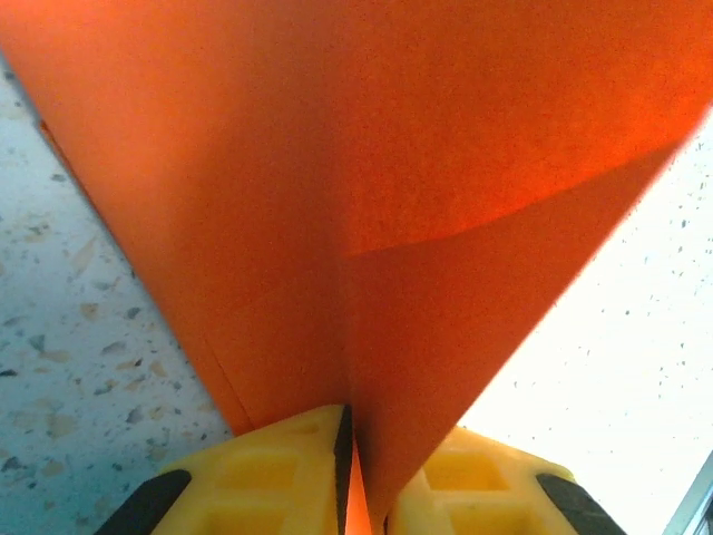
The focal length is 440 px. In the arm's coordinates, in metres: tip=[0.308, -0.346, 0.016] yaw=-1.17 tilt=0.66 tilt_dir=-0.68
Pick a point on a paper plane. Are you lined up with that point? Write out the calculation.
Paper plane: at (368, 190)
Spot straight below the gripper: (353, 419)
Offset right in the picture ≈ -0.002 m
Offset up in the picture ≈ 0.050 m
Picture right, in the arm's axes = (cos(yaw), sin(yaw)) = (cos(-1.17), sin(-1.17)) = (0.390, -0.921)
Picture up, in the arm's axes = (-sin(yaw), cos(yaw)) = (0.921, 0.390)
Move = offset right · picture right + offset up · picture up = -0.002 · (0.390, -0.921) + 0.050 · (0.921, 0.390) = (0.045, 0.021) m
Target = tip + move = (0.308, -0.346) + (0.045, 0.021) = (0.353, -0.325) m
Length of the move = √(0.045² + 0.021²) = 0.050 m
Lined up (within 0.02 m)? 0.050 ≥ 0.02, so no
